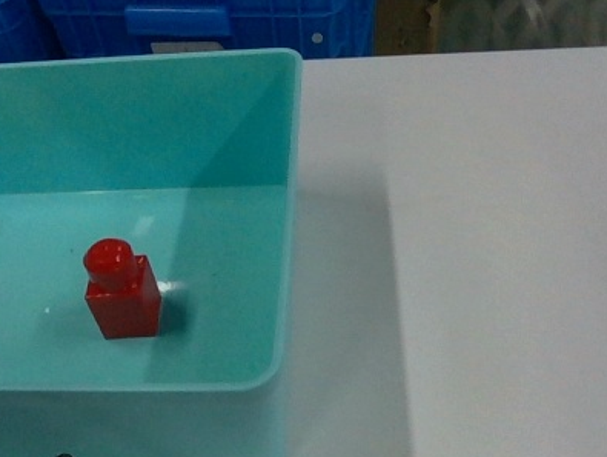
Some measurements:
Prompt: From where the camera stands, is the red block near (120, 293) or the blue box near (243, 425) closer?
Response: the blue box

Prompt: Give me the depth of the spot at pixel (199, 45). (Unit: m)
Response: approx. 0.64 m

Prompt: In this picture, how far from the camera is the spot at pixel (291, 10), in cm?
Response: approx. 60 cm

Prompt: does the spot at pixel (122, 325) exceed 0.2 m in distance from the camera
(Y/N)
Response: Y

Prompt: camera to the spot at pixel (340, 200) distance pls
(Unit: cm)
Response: approx. 42 cm

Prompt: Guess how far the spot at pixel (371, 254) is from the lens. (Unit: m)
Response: approx. 0.38 m

